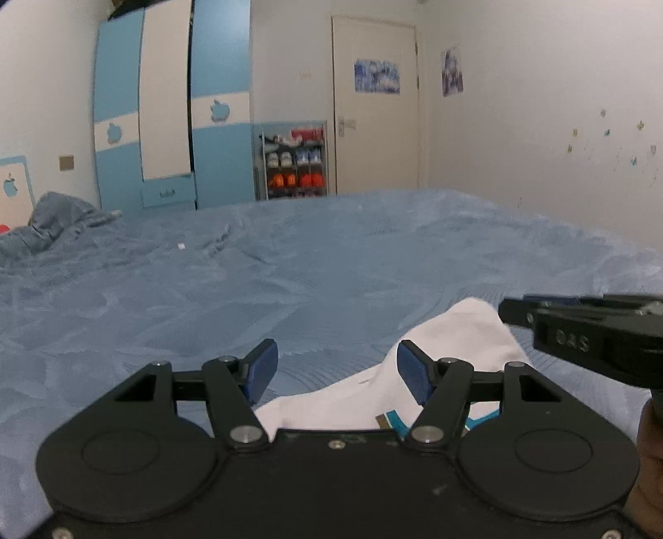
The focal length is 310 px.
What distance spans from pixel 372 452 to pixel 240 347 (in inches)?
11.21

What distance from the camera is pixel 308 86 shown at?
2323 mm

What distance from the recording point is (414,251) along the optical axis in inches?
21.95

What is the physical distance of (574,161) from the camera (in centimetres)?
126.9

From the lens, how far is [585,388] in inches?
8.00

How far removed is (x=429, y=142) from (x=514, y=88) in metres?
1.142

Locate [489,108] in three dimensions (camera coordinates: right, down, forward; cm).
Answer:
(102.0, -115.1, 183.0)

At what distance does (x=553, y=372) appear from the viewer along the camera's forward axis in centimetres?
23.1

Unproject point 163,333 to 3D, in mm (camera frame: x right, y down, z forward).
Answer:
(-226, 78, 333)

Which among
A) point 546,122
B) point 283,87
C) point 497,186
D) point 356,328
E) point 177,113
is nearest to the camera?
point 356,328

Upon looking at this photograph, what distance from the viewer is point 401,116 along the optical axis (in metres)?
2.599

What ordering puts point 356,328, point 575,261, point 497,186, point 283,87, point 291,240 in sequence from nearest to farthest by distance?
1. point 356,328
2. point 575,261
3. point 291,240
4. point 497,186
5. point 283,87

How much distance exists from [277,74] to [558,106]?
214.3 cm

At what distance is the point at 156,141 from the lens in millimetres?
1688

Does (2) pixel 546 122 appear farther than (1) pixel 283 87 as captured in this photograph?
No

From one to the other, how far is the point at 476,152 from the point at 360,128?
3.418 ft

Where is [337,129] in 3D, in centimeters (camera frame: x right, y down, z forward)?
(-7.0, -122.4, 251.2)

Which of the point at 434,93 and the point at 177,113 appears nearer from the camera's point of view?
the point at 177,113

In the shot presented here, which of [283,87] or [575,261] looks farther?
[283,87]

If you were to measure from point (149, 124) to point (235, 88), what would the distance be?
25.48 inches

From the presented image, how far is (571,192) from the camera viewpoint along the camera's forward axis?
4.393 ft

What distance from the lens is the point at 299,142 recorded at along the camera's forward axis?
90.85 inches

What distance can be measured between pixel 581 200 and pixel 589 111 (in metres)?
0.490
